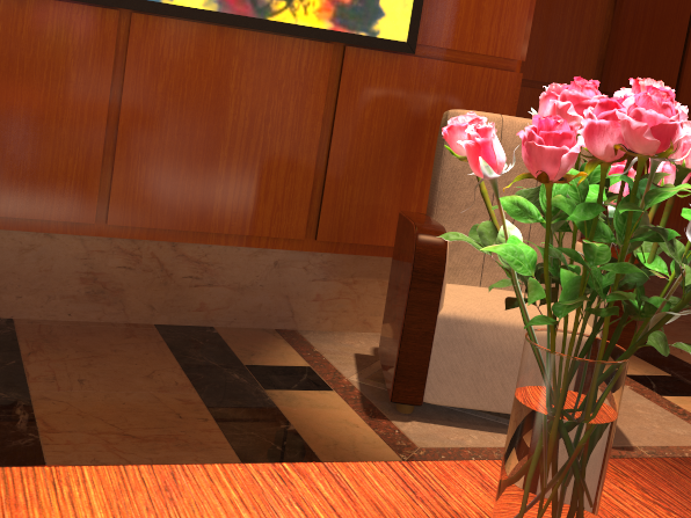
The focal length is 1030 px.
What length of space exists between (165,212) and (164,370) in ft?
2.10

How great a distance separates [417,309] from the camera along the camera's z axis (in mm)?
3199

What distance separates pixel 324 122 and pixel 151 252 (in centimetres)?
81

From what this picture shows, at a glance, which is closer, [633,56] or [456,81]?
[456,81]

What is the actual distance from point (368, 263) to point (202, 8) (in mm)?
1210

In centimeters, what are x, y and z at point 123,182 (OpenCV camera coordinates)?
(-79, -27, 364)

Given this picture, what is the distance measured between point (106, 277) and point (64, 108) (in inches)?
25.0

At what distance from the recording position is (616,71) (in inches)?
263

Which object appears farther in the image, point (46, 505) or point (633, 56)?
point (633, 56)

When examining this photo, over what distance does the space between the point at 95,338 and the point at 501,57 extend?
75.1 inches

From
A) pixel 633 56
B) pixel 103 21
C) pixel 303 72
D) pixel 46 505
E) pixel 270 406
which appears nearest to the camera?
pixel 46 505

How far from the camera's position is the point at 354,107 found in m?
3.88

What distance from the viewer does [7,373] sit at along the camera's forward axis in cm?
312

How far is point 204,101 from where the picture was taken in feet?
12.0

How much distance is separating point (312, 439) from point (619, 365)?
1924 millimetres

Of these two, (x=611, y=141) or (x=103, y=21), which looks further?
(x=103, y=21)

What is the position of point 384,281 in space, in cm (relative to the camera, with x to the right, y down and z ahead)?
(16, 9, 415)

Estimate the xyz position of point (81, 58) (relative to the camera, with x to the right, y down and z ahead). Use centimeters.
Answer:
(-90, -68, 348)

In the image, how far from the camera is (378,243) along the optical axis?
406 cm

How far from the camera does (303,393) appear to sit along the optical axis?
3350 millimetres

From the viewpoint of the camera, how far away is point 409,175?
4038mm

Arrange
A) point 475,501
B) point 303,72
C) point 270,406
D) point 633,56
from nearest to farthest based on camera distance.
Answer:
point 475,501, point 270,406, point 303,72, point 633,56

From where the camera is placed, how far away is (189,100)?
3648 millimetres
